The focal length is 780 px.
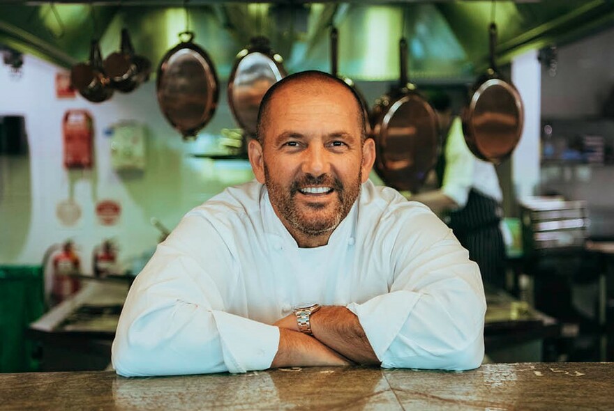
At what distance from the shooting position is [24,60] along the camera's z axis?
194 inches

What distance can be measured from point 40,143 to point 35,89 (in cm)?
34

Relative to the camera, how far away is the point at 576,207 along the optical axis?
520 cm

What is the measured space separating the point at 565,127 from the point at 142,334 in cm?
500

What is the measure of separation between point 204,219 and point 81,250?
3223 mm

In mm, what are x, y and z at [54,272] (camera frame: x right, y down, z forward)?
(-1607, 429, 4984)

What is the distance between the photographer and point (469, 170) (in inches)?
180

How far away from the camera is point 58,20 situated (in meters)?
3.70

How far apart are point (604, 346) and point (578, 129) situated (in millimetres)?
1802

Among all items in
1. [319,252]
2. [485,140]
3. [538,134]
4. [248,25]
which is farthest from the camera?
[538,134]

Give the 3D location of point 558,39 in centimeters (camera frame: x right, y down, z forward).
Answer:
(115, -76, 359)

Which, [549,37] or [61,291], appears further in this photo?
[61,291]

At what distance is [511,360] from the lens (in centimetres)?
335

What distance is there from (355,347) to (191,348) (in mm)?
350

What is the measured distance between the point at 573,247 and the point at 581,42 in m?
1.81

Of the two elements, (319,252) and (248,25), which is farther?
(248,25)

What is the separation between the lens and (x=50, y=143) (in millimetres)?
4984

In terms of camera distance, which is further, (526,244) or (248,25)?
(526,244)

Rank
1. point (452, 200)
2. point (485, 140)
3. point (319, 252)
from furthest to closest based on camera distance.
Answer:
point (452, 200) → point (485, 140) → point (319, 252)

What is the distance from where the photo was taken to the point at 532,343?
3.28 metres

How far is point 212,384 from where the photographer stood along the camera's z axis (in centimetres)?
148

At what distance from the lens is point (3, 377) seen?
1535mm

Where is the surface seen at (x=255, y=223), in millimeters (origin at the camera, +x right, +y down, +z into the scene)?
(-138, 47, 2084)
